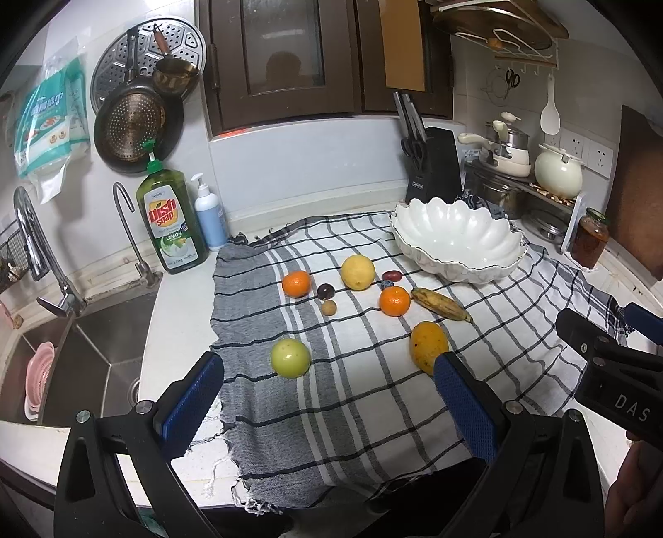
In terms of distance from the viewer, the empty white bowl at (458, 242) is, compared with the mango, farther.
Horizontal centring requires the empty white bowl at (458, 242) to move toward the left.
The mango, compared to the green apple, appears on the right side in the image.
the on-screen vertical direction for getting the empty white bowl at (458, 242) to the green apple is down
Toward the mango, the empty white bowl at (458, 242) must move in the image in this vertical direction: down.
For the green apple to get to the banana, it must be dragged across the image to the right.
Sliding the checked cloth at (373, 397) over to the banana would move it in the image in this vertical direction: up.
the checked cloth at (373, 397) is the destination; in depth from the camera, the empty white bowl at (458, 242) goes closer
